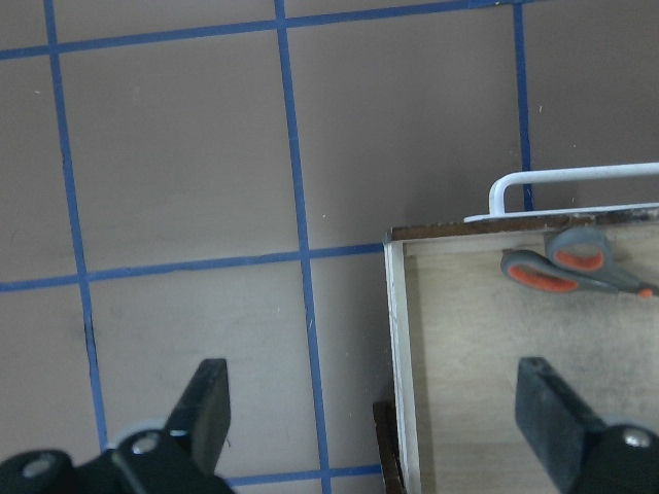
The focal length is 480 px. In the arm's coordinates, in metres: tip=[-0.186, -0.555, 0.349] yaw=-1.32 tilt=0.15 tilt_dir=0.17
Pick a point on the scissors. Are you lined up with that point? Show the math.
Scissors: at (580, 262)
Where the gripper would land: (352, 262)
Offset right in the picture ≈ 0.163 m
Offset up in the picture ≈ 0.012 m
Picture right, in the arm's axes = (cos(yaw), sin(yaw)) = (cos(-1.32), sin(-1.32)) = (0.248, -0.969)
Picture up, in the arm's axes = (-sin(yaw), cos(yaw)) = (0.969, 0.248)
Move = offset right × picture right + offset up × picture up = 0.163 × (0.248, -0.969) + 0.012 × (0.969, 0.248) = (0.052, -0.155) m
New position = tip + move = (-0.186, -0.555) + (0.052, -0.155) = (-0.134, -0.710) m
Length of the move = √(0.052² + (-0.155)²) = 0.163 m
Lined up (within 0.02 m)? 0.163 ≥ 0.02, so no
